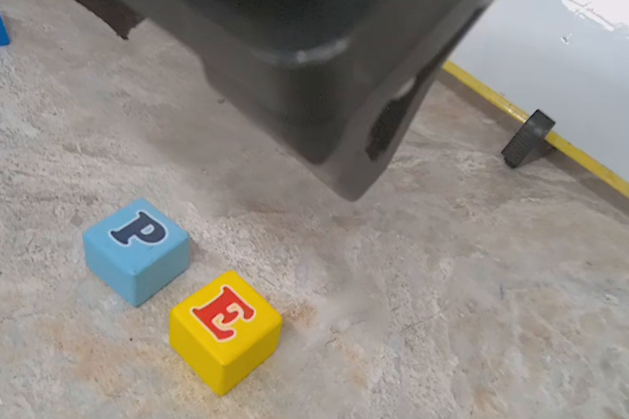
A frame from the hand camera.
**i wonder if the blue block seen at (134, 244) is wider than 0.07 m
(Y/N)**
N

